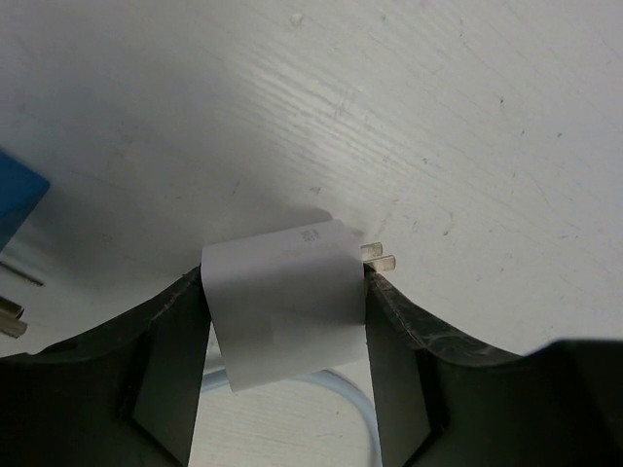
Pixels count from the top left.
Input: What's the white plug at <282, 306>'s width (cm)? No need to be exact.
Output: roughly 5 centimeters
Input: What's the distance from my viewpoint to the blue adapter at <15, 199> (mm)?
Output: roughly 111 millimeters
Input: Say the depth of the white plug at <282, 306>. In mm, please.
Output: roughly 131 millimeters
